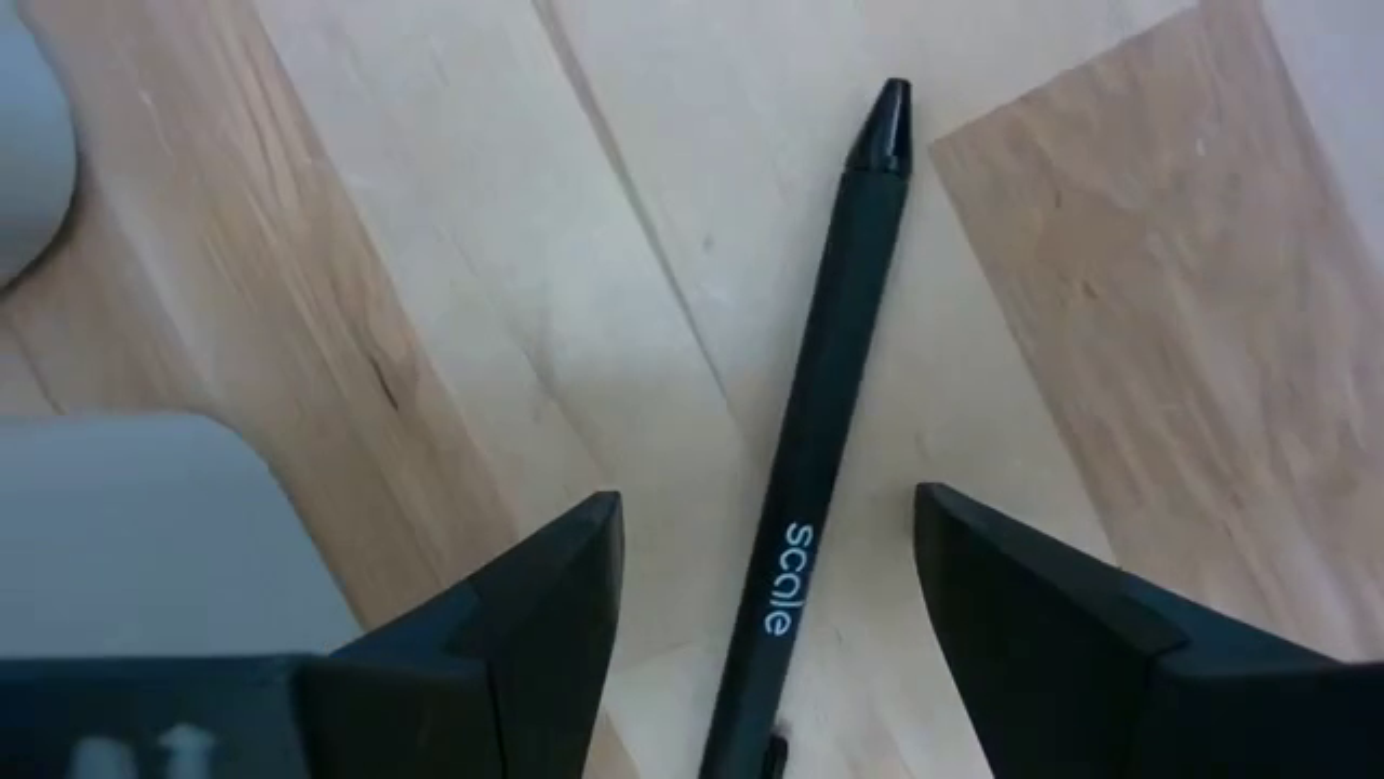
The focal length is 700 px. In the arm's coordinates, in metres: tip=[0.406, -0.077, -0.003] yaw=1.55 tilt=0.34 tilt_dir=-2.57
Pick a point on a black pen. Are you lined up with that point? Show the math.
Black pen: pixel (818, 423)
Where the gripper would land: (763, 518)
Gap right in the image ≈ 0.009 m
Gap up in the image ≈ 0.015 m
Image right, in the arm's axes = (cos(yaw), sin(yaw)) = (cos(1.55), sin(1.55)) = (0.021, 1.000)
Image up, in the arm's axes = (-sin(yaw), cos(yaw)) = (-1.000, 0.021)
Move = gap right × image right + gap up × image up = 0.009 × (0.021, 1.000) + 0.015 × (-1.000, 0.021) = (-0.015, 0.009) m
Target = tip + move = (0.406, -0.077) + (-0.015, 0.009) = (0.391, -0.068) m
Length of the move = √((-0.015)² + 0.009²) = 0.017 m
Lined up (within 0.02 m)? 0.017 < 0.02, so yes
